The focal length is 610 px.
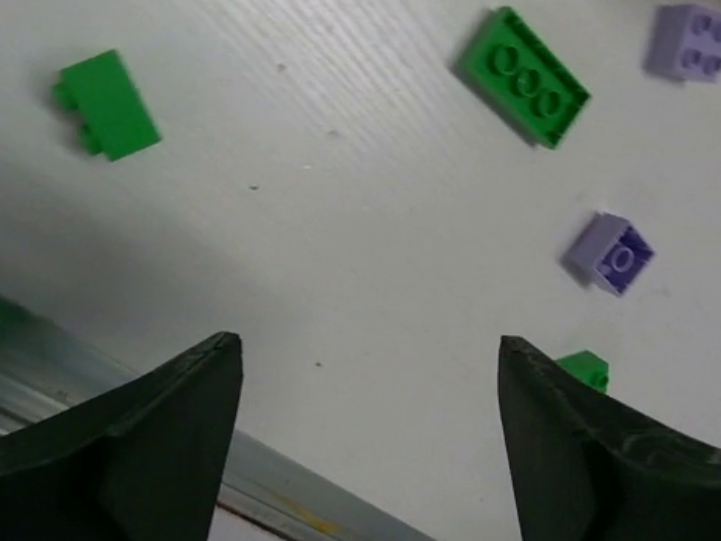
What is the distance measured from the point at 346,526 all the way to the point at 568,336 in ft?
0.55

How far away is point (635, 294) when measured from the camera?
35.9cm

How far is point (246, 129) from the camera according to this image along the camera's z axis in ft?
0.81

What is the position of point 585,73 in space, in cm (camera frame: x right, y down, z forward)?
(11.2, -9.8, 29.6)

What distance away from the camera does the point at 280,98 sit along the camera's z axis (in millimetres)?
249

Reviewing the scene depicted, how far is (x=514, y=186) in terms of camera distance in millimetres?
303

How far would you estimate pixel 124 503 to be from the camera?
8.7cm

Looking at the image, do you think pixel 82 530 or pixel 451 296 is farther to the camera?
pixel 451 296

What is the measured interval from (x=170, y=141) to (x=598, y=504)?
0.21 metres

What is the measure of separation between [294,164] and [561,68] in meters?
0.13

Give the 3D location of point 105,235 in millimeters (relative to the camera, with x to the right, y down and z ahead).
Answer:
(-100, -14, 243)

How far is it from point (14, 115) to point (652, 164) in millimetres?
306

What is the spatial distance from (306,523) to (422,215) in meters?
0.18

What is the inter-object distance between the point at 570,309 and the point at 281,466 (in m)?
0.18

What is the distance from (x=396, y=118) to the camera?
26.9 cm

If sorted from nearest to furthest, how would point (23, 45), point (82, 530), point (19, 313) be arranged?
point (82, 530) → point (23, 45) → point (19, 313)

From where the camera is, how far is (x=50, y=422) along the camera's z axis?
92 millimetres

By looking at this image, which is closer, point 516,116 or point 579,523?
point 579,523

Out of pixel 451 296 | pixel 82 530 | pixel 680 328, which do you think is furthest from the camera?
pixel 680 328

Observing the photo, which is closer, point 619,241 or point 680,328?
point 619,241

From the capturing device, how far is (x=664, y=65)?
11.72 inches

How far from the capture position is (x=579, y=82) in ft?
0.97

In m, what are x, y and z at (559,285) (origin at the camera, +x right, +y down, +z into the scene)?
(0.112, 0.008, 0.335)
